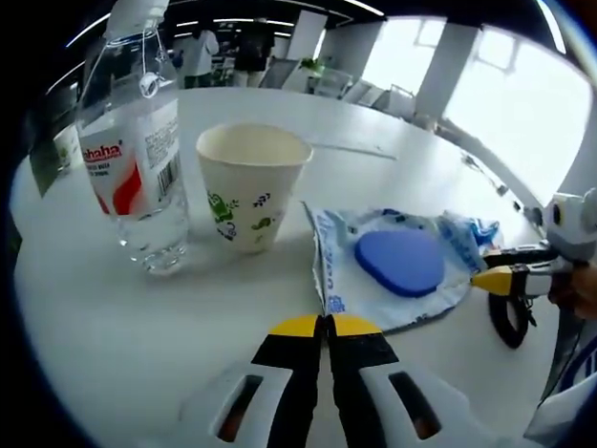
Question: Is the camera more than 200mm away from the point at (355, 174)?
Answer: Yes

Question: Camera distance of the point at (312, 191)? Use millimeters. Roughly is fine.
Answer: 228mm

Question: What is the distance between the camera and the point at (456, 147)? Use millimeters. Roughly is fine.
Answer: 1015mm

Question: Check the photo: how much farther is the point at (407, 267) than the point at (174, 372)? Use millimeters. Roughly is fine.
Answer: 77mm

